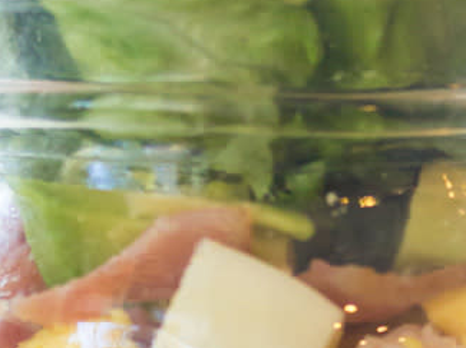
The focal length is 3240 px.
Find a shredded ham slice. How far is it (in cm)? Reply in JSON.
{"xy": [138, 267], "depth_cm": 31.2}
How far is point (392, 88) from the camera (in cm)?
31.3
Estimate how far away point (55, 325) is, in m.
0.32
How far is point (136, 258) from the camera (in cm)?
31.2
